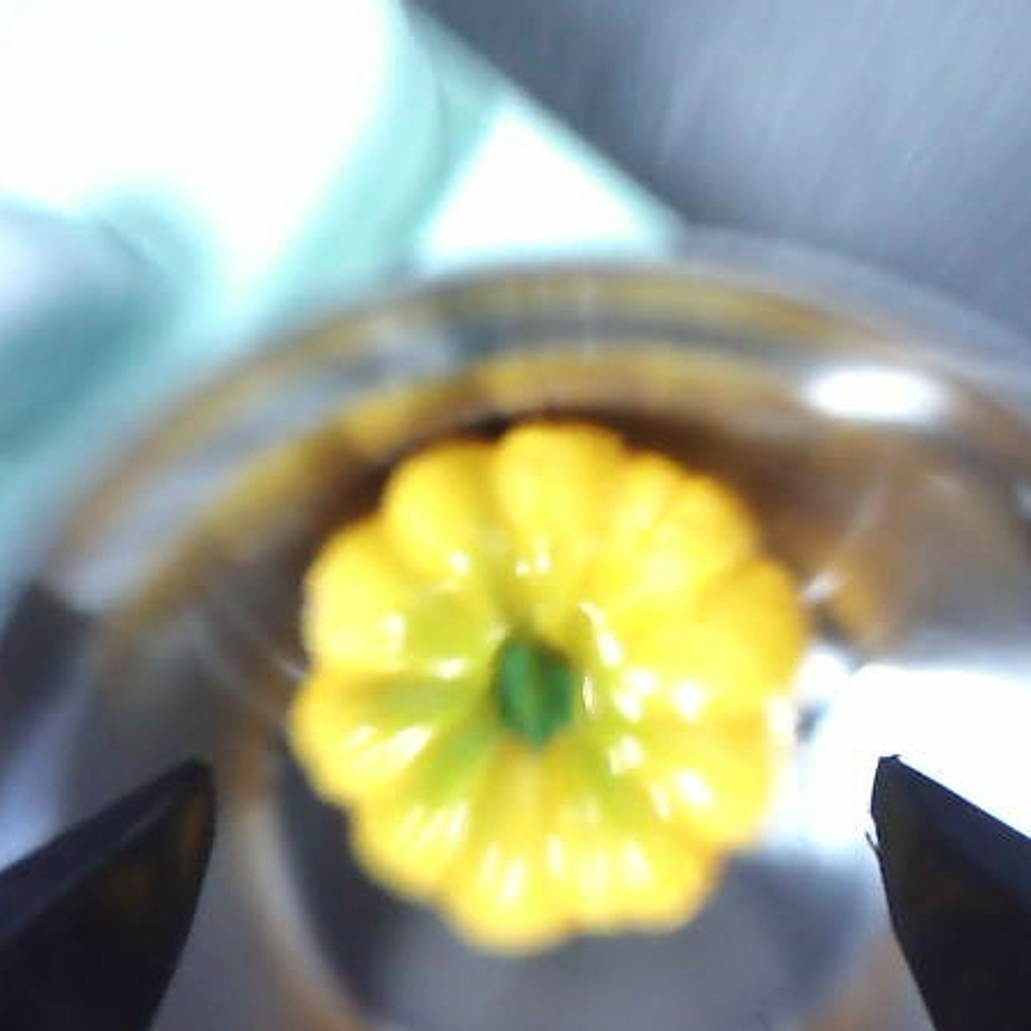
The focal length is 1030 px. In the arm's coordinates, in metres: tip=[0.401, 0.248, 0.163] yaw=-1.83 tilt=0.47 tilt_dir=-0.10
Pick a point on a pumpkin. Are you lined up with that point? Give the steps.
Pumpkin: at (545, 673)
Where the gripper would land: (558, 773)
Error right in the picture ≈ -0.002 m
Error up in the picture ≈ 0.014 m
Picture right, in the arm's axes = (cos(yaw), sin(yaw)) = (cos(-1.83), sin(-1.83)) = (-0.256, -0.967)
Picture up, in the arm's axes = (-sin(yaw), cos(yaw)) = (0.967, -0.256)
Move = error right × picture right + error up × picture up = -0.002 × (-0.256, -0.967) + 0.014 × (0.967, -0.256) = (0.014, -0.002) m
New position = tip + move = (0.401, 0.248) + (0.014, -0.002) = (0.415, 0.246) m
Distance to move = √(0.014² + (-0.002)²) = 0.014 m
Lined up (within 0.02 m)? 0.014 < 0.02, so yes
